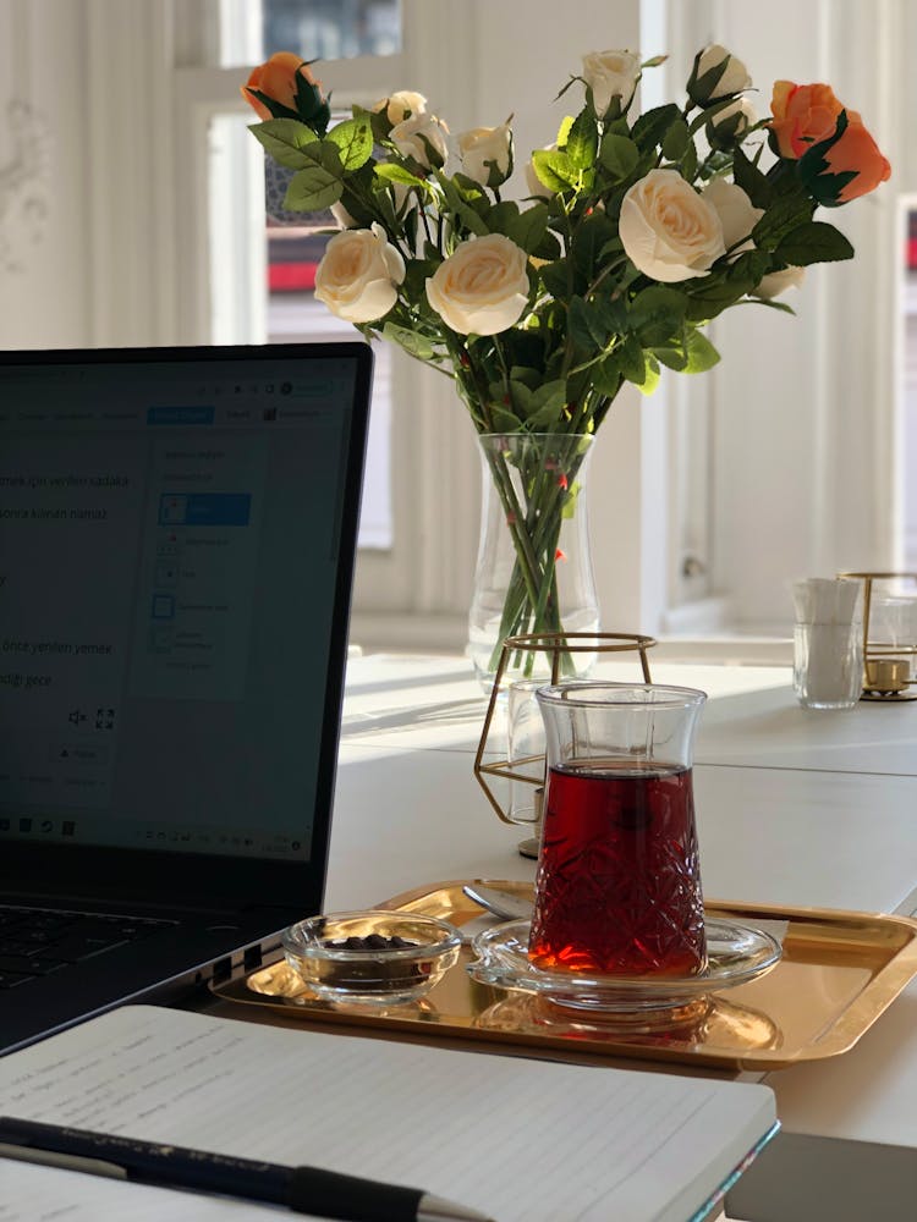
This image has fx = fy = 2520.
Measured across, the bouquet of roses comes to 35 cm.
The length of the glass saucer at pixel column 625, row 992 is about 12 cm.
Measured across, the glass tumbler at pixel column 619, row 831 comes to 6 cm.
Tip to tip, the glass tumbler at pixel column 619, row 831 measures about 11 cm.
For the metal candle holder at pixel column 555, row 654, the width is 10 cm.
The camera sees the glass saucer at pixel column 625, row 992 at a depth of 95 cm.
